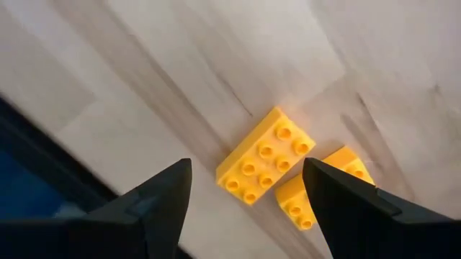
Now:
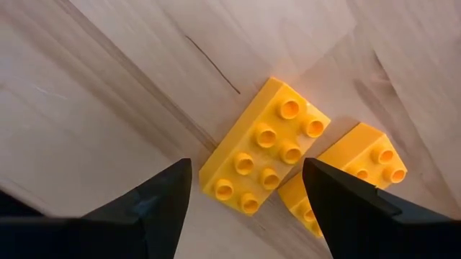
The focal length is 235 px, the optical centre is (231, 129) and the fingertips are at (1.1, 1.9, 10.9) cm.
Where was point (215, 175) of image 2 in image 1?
[227, 172]
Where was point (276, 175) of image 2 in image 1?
[270, 178]
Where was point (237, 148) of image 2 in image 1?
[245, 155]
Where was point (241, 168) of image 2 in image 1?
[246, 170]
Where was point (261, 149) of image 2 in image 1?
[262, 159]
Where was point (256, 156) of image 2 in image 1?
[257, 163]
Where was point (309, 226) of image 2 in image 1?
[293, 219]
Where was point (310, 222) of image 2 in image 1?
[294, 216]
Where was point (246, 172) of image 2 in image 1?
[249, 173]
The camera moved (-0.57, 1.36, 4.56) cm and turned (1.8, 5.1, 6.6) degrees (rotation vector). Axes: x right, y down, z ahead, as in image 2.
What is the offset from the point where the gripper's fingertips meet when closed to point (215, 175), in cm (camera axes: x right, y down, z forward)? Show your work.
Match in image 1: (227, 172)
Lens distortion: small
Corrected for the turn = (227, 172) rotated by (-1.8, -5.1, -6.6) degrees = (211, 181)
Parallax in y = 181 - 175 = 6 px, too small to triangulate
Depth by eye ≈ 11.8 cm
Right of the camera = (x - centre x) × depth / focal length = (215 - 231) × 11.8 / 235 = -0.8 cm
Down from the camera = (y - centre y) × depth / focal length = (175 - 129) × 11.8 / 235 = 2.3 cm
Offset = (right, down, depth) - fingertips = (-0.8, 2.3, 11.8) - (1.1, 1.9, 10.9) = (-1.9, 0.4, 0.9) cm
Would closing now pinch that exact spot? maybe
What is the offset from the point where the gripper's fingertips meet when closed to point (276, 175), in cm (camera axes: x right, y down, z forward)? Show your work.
Match in image 1: (270, 178)
Lens distortion: small
Corrected for the turn = (270, 178) rotated by (-1.8, -5.1, -6.6) degrees = (255, 182)
Parallax in x = 255 - 276 = -21 px
Pixels from centre = 255 - 231 = 24 px
Depth = (focal length × move right - pixels from centre × move ahead) / parallax = (235 × (-0.57) - 24 × 4.56) / (-21) = (-133.95 - 109.44) / (-21) = -243.39 / (-21) = 11.6 cm
Right of the camera = (x - centre x) × depth / focal length = (276 - 231) × 11.6 / 235 = 2.2 cm
Down from the camera = (y - centre y) × depth / focal length = (175 - 129) × 11.6 / 235 = 2.3 cm
Offset = (right, down, depth) - fingertips = (2.2, 2.3, 11.6) - (1.1, 1.9, 10.9) = (1.1, 0.4, 0.7) cm
Would closing now pinch that exact spot? yes
